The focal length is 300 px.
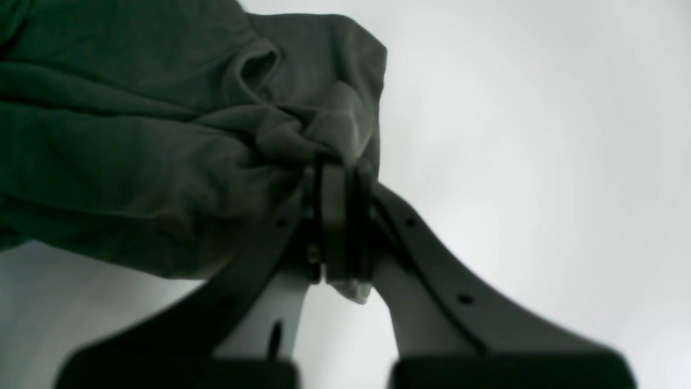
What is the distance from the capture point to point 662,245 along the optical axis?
0.278m

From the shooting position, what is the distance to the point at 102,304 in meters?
0.181

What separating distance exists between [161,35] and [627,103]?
0.393 m

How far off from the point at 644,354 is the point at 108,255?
0.426 metres

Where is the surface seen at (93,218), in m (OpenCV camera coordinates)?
(-0.122, 0.011, 0.142)

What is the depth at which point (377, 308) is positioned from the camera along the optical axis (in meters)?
0.219

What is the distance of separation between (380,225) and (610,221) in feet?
0.961

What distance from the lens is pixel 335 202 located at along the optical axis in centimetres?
9.7

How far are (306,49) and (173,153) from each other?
0.091m

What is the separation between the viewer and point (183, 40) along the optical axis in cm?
16.3

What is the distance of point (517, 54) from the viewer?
26.0 centimetres

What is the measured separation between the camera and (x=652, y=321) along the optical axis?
0.270m

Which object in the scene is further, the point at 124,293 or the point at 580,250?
the point at 580,250

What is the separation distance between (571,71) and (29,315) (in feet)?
1.472

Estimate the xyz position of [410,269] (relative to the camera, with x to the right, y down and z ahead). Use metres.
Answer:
(0.015, 0.018, 0.070)

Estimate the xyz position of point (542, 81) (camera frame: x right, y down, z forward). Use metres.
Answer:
(0.176, -0.102, 0.263)

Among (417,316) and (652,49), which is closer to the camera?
(417,316)

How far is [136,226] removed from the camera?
5.60 inches

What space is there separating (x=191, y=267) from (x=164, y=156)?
5.6 centimetres

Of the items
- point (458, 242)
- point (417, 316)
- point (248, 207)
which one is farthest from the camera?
point (458, 242)

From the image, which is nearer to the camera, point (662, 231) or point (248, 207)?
point (248, 207)

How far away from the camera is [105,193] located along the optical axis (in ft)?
0.458

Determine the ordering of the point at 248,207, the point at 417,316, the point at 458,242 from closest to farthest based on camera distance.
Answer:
1. the point at 417,316
2. the point at 248,207
3. the point at 458,242
